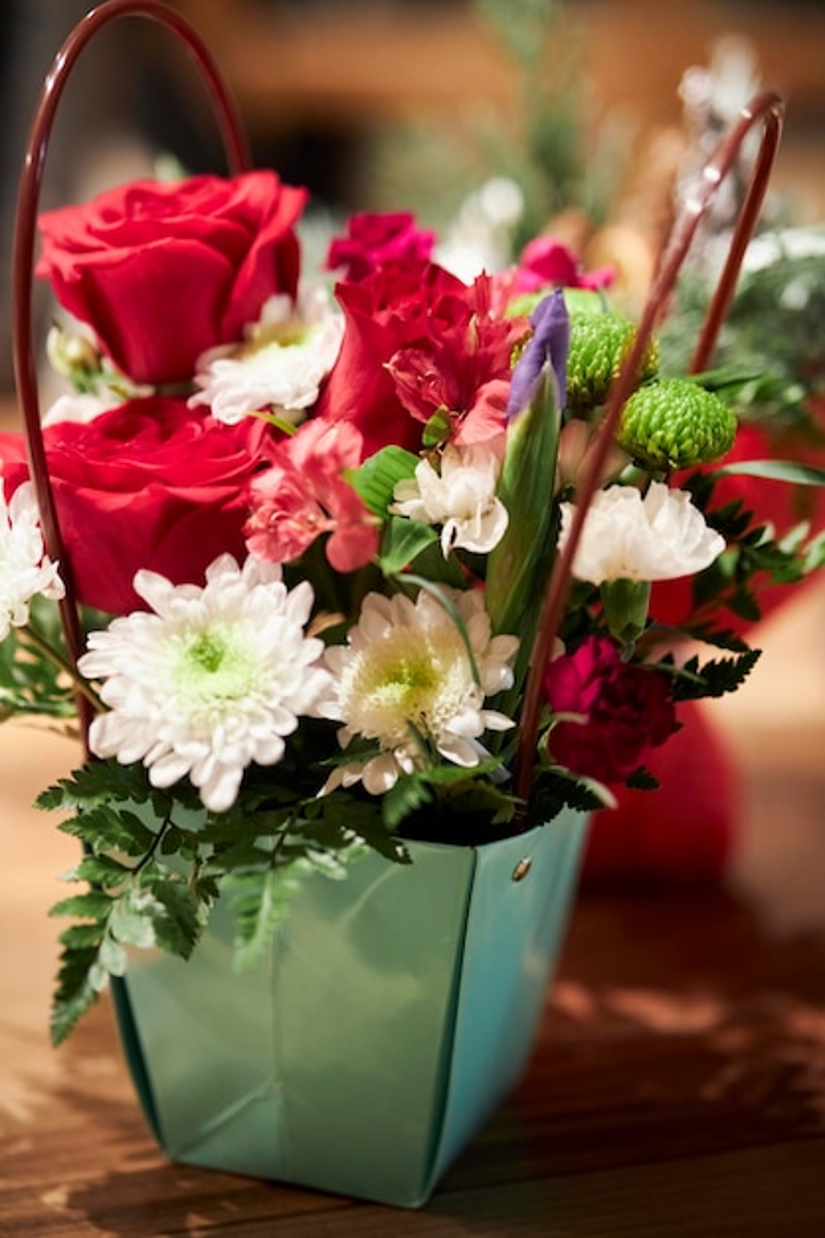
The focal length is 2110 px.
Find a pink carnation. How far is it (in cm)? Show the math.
Pixel: (311, 499)
Edge pixels: (307, 548), (317, 422)
Size in the image = √((317 − 307)² + (548 − 422)²) = 126 px
Actual size ≈ 3.4 cm
Distance from the camera = focal length × actual size / size in the image = 2110 × 3.4 / 126 = 56.9 cm
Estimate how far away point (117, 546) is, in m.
0.593
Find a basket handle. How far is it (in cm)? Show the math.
Pixel: (624, 382)
Edge pixels: (517, 792), (766, 91)
Size in the image = √((766 − 517)² + (792 − 91)²) = 744 px
Actual size ≈ 20.3 cm
Distance from the camera = focal length × actual size / size in the image = 2110 × 20.3 / 744 = 57.6 cm
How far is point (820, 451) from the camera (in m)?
0.784
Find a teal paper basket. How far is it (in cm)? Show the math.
Pixel: (357, 1019)
Edge pixels: (155, 1130), (574, 888)
Size in the image = √((574 − 155)² + (1130 − 888)²) = 484 px
Actual size ≈ 14.8 cm
Distance from the camera = focal length × actual size / size in the image = 2110 × 14.8 / 484 = 64.5 cm
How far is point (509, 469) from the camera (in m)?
0.572
